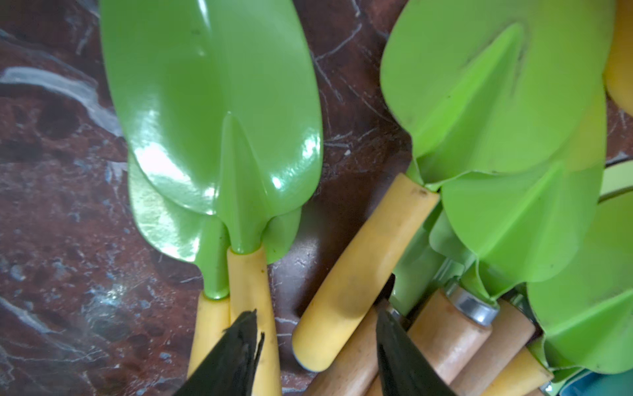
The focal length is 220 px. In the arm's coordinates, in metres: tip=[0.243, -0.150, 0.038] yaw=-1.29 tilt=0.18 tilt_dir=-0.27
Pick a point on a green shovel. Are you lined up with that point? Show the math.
Green shovel: pixel (209, 69)
Where the gripper would land: (315, 317)
Offset right in the image: about -0.035 m
Offset up in the image: about 0.093 m
Image right, in the arm's axes = (cos(yaw), sin(yaw)) = (cos(-1.29), sin(-1.29)) = (0.277, -0.961)
Image up, in the arm's axes = (-sin(yaw), cos(yaw)) = (0.961, 0.277)
Move = offset right * image right + offset up * image up = -0.035 * (0.277, -0.961) + 0.093 * (0.961, 0.277) = (0.080, 0.059) m
Goal = tip + move = (0.243, -0.150) + (0.080, 0.059) = (0.323, -0.091) m
Distance to move = sqrt(0.080^2 + 0.059^2) = 0.099 m
Lined up (within 0.02 m)? 0.099 >= 0.02, so no
